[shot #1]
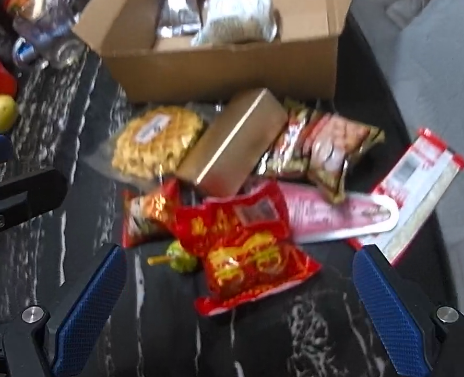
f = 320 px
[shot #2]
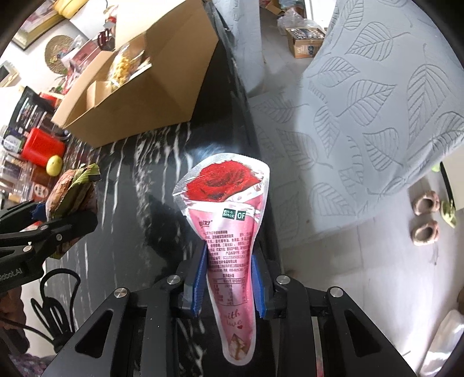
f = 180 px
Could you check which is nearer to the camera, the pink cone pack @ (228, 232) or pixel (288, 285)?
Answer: pixel (288, 285)
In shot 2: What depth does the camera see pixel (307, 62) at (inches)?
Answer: 41.8
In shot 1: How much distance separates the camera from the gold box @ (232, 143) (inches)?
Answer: 10.1
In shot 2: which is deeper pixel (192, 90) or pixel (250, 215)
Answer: pixel (192, 90)
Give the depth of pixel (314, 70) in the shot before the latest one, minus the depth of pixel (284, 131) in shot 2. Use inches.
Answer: -7.0
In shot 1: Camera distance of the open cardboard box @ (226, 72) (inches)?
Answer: 11.3
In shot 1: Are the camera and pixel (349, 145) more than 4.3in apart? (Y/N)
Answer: Y
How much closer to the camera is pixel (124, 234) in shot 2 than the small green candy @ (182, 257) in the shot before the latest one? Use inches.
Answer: 2.7
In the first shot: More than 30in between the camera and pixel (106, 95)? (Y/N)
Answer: N
